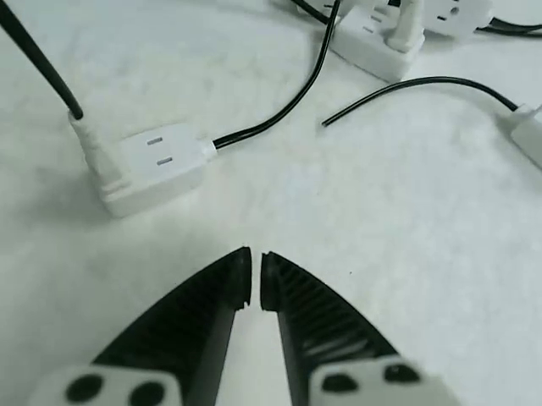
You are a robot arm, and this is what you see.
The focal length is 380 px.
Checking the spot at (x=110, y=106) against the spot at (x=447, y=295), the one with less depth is the spot at (x=447, y=295).
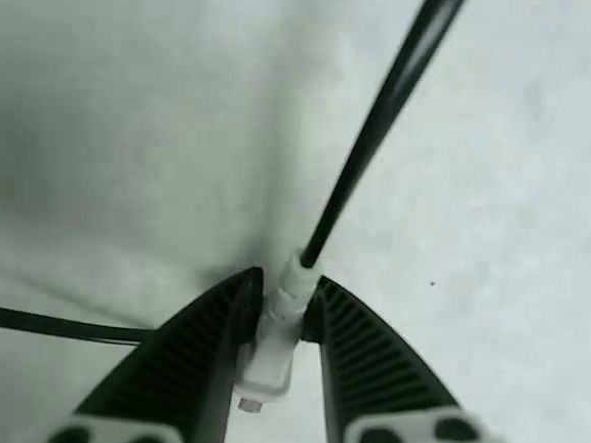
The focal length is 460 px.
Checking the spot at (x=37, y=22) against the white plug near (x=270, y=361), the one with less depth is the spot at (x=37, y=22).
